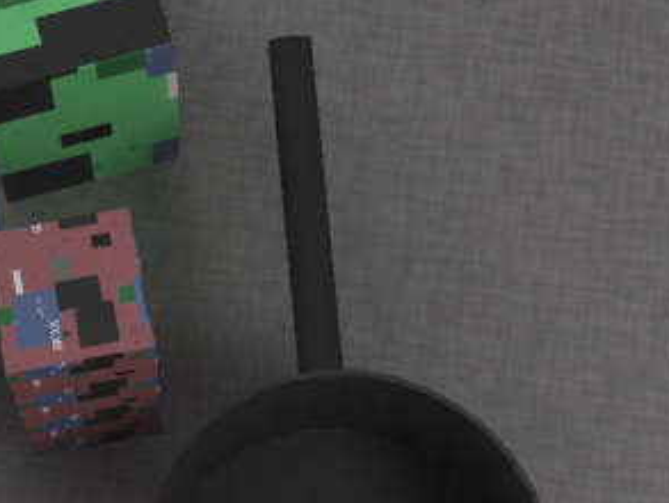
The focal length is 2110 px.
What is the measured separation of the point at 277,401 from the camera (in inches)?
41.69

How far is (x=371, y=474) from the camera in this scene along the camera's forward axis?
1.132 meters

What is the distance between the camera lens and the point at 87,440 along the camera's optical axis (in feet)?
3.652

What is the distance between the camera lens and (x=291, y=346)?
1154 millimetres

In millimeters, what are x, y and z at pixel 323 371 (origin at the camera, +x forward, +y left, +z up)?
(1032, 6, -58)

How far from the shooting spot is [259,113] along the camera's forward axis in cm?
119.2

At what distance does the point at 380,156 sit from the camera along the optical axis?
1.188 metres

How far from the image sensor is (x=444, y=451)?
1.104m

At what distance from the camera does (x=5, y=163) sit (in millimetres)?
1106

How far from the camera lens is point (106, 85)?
1.045 metres
